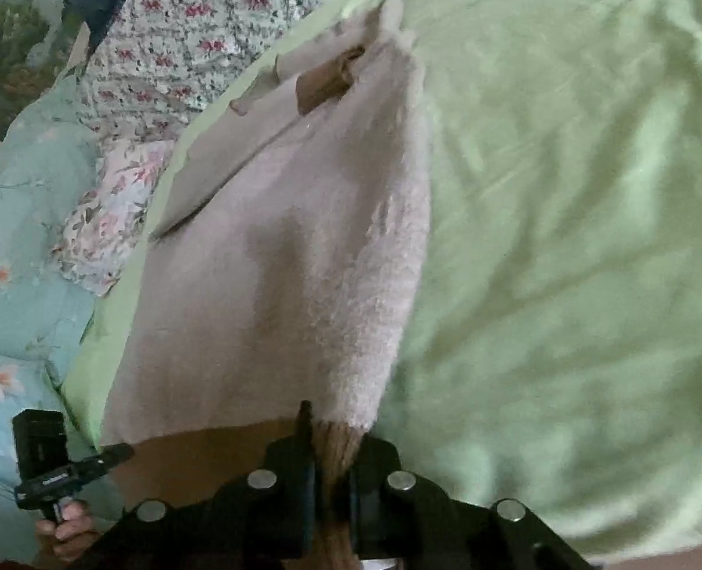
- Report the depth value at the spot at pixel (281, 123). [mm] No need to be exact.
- 361 mm
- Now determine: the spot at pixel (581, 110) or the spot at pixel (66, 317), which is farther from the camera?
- the spot at pixel (66, 317)
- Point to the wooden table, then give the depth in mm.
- no wooden table in this image
